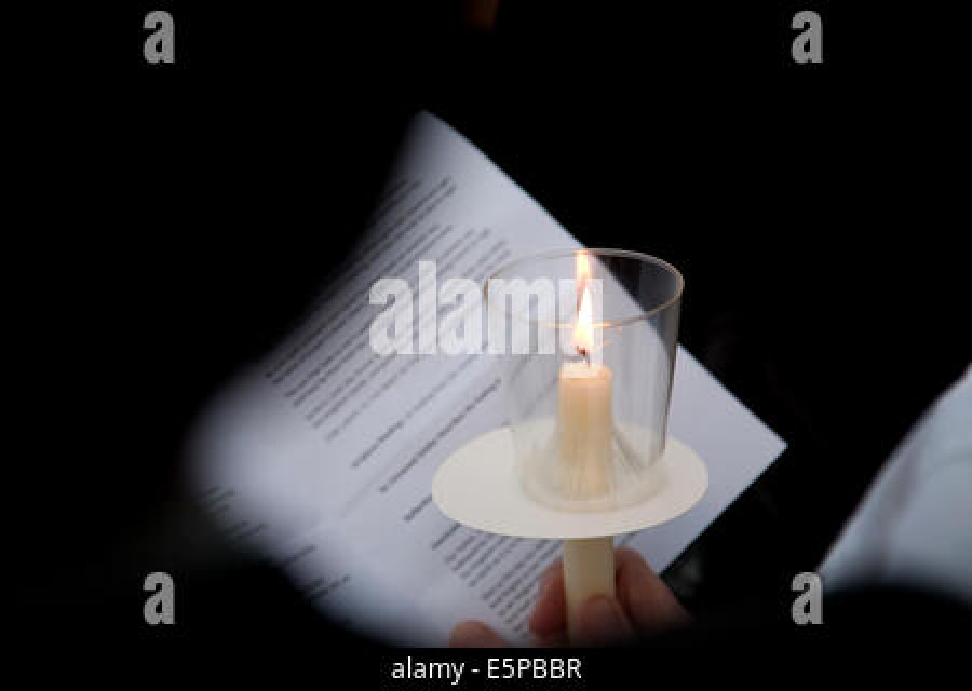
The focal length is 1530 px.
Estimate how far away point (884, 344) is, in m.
0.862
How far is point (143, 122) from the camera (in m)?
0.792
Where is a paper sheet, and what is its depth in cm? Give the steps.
Location: (405, 417)
Edges: (279, 564), (577, 245)
Apparent size = √((577 − 279)² + (564 − 245)²) = 437 px
Real size ≈ 20.8 cm
Distance = focal length × real size ÷ apparent size = 1530 × 20.8 ÷ 437 = 72.8 cm
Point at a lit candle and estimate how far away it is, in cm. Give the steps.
Location: (584, 452)
Edges: (575, 629), (584, 253)
Apparent size = √((584 − 575)² + (629 − 253)²) = 376 px
Real size ≈ 14.3 cm
Distance = focal length × real size ÷ apparent size = 1530 × 14.3 ÷ 376 = 58.2 cm
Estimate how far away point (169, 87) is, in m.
0.795
